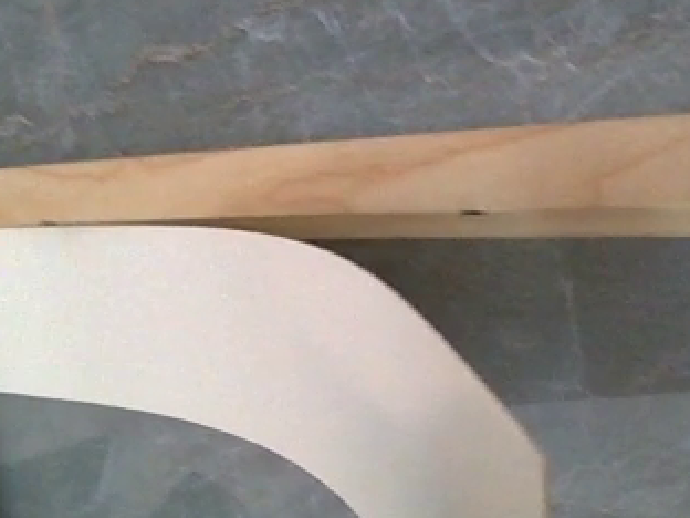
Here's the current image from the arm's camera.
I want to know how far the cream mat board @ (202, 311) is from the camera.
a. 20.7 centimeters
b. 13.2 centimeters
a
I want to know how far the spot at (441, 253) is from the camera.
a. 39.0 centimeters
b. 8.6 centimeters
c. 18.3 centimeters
c
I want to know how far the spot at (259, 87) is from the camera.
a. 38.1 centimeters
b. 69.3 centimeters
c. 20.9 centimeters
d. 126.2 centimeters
c
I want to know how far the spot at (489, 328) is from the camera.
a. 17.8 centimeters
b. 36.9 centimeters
a
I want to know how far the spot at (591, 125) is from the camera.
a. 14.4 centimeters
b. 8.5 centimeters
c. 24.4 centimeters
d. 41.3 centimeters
a
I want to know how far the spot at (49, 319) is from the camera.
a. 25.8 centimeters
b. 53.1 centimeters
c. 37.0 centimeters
a
